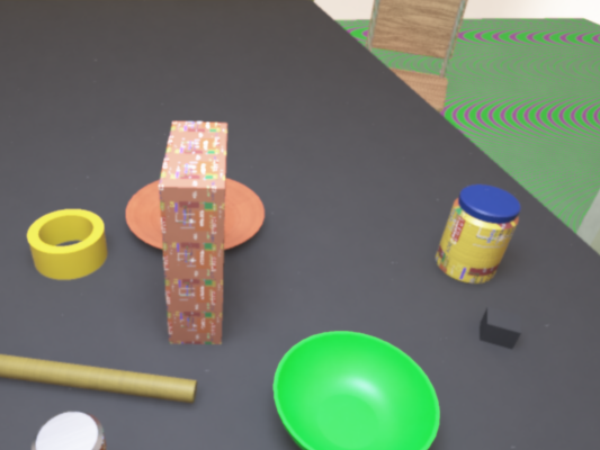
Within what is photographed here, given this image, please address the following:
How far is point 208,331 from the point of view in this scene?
626 millimetres

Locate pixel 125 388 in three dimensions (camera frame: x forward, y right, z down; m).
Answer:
(0.553, -0.191, 0.180)

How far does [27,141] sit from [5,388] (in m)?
0.605

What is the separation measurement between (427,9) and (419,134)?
1630 millimetres

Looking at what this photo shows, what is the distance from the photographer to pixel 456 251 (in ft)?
2.523

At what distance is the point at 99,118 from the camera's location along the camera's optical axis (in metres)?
1.106

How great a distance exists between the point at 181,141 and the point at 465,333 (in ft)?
1.445

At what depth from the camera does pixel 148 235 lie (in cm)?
77.6

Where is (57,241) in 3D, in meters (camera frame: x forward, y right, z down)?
(0.757, -0.364, 0.024)

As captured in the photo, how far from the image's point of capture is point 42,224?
71.9cm

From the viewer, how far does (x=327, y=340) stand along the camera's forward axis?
61.0cm

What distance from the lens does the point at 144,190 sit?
0.866 meters

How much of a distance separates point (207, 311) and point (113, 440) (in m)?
0.171

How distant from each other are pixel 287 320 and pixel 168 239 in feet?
0.735

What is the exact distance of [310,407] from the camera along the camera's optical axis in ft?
1.901

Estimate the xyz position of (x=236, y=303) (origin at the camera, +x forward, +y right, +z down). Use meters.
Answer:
(0.704, -0.086, 0.106)

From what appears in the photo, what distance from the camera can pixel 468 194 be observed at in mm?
757
